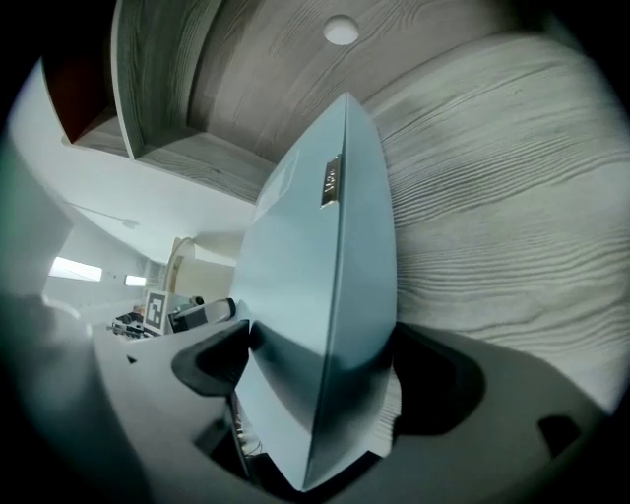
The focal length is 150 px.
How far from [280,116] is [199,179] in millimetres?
195

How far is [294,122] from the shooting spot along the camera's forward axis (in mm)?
231

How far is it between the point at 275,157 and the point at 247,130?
3.55 inches

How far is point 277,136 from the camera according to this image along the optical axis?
260 millimetres

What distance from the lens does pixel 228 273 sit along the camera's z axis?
768 millimetres

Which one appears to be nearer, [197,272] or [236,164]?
[236,164]

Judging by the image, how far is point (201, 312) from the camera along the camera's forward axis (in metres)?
0.154

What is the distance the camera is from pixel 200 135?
222mm

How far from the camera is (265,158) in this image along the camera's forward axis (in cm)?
31.8

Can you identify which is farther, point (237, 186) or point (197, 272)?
point (197, 272)

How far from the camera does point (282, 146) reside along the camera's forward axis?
28.4 cm

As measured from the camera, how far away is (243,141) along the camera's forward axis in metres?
0.268

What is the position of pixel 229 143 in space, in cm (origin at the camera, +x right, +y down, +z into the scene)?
(-20.0, -25.2, 26.6)

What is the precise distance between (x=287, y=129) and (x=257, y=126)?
6.4 centimetres

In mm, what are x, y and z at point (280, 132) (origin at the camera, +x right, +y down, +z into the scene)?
(-76, -247, 251)

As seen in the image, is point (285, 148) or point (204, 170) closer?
point (204, 170)

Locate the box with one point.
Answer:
[316, 246]

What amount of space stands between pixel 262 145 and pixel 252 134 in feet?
0.109
